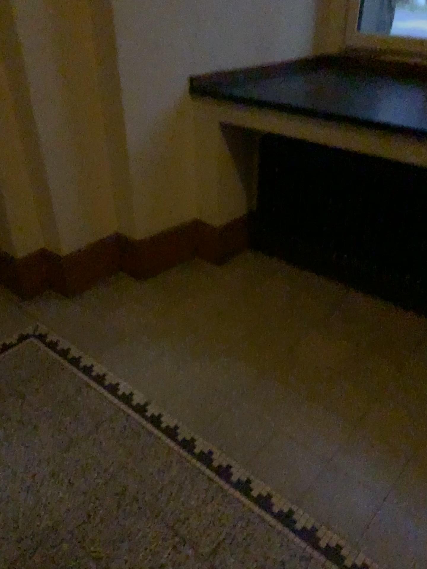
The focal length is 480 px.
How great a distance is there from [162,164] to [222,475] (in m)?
1.49

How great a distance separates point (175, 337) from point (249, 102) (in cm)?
119

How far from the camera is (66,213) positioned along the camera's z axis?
7.45 ft

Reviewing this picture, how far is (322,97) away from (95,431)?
2.13m

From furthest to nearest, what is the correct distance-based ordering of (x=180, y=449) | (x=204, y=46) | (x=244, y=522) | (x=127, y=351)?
(x=204, y=46), (x=127, y=351), (x=180, y=449), (x=244, y=522)

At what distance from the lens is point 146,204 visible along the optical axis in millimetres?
2422

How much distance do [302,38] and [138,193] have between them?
131 centimetres

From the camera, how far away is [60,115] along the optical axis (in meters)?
2.05

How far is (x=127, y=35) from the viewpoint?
1974 millimetres

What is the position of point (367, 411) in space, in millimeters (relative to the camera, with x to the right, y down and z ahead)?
(571, 492, 1758)

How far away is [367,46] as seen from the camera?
2.79 metres

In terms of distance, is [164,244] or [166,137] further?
[164,244]

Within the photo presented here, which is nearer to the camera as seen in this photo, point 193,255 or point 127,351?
point 127,351

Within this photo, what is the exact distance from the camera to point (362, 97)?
2551 millimetres

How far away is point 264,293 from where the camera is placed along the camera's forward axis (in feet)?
7.89

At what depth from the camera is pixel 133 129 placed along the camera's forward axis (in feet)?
7.19

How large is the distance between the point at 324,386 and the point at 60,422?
39.7 inches

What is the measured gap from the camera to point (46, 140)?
204cm

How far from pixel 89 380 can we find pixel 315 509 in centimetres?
98

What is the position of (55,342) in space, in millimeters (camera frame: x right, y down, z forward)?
(-693, 283, 2098)

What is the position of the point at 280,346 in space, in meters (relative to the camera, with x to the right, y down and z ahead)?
(0.29, 0.30, 2.06)

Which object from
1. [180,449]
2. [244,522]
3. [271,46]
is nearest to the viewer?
[244,522]

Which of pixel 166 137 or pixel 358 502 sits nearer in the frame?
pixel 358 502
